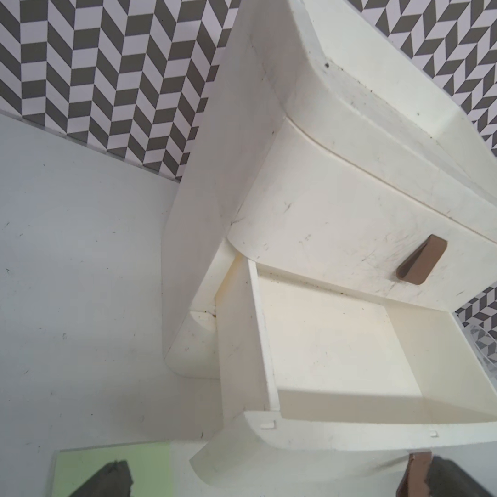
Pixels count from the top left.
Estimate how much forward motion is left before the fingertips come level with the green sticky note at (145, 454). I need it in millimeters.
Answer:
About 100 millimeters
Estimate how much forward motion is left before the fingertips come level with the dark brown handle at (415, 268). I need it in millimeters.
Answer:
About 155 millimeters
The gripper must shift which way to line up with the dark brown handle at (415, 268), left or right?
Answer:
Right
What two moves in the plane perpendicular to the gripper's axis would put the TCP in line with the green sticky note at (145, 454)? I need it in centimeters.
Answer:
9.2 centimeters left and 13.1 centimeters down
